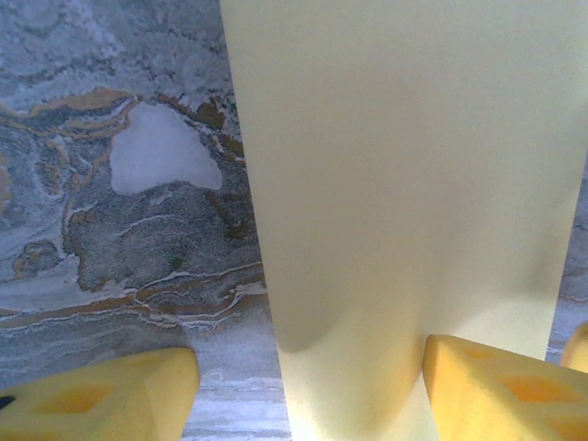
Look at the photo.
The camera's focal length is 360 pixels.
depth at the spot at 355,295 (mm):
88
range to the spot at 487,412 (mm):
63
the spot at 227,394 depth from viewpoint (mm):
97
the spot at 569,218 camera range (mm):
100
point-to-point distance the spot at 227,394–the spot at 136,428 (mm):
33
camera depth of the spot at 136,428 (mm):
66
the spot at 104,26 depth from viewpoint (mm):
62
